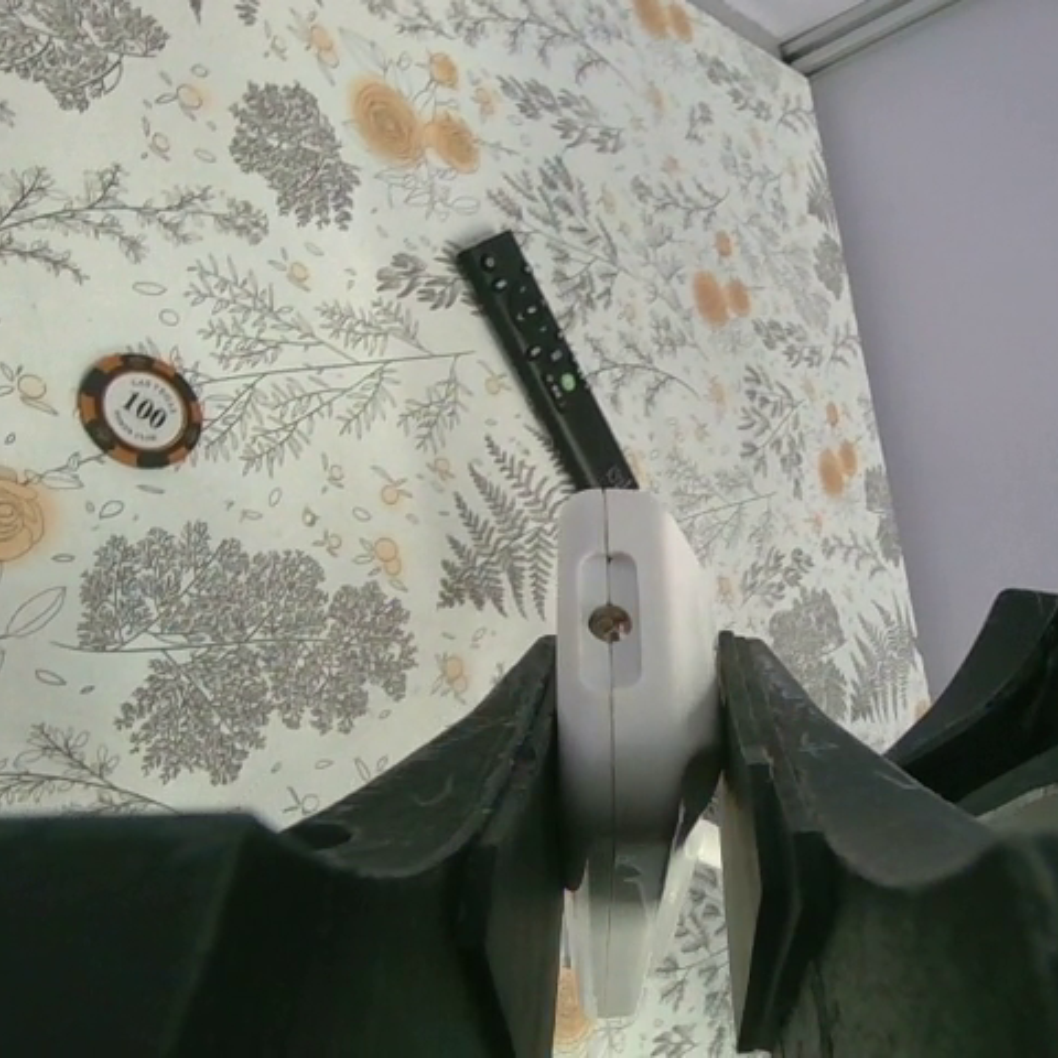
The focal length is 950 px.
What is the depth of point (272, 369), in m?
0.366
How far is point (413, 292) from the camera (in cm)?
43.1
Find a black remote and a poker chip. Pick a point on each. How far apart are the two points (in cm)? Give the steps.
Black remote: at (494, 270), depth ≈ 46.0 cm
Poker chip: at (139, 406), depth ≈ 32.0 cm
Difference in the image plane ≈ 12.8 cm
Depth difference = 46.0 - 32.0 = 14.0 cm
Total distance = sqrt(difference in the image plane^2 + depth difference^2) = sqrt(12.8^2 + 14.0^2) = 19.0 cm
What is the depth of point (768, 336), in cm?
70.4
